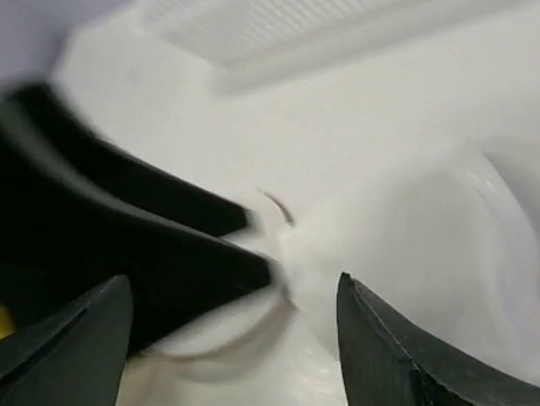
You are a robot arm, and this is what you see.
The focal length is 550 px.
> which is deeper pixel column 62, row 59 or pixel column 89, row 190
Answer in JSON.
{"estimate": "pixel column 62, row 59"}
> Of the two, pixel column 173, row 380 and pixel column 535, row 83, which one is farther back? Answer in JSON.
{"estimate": "pixel column 173, row 380"}
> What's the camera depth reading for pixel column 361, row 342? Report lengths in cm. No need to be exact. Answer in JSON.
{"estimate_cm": 11}
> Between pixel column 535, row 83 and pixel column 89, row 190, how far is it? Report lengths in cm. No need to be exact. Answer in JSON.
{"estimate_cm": 32}
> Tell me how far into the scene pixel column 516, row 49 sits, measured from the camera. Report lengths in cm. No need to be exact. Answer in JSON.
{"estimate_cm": 40}
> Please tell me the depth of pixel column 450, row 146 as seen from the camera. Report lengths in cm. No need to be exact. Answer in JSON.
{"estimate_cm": 39}
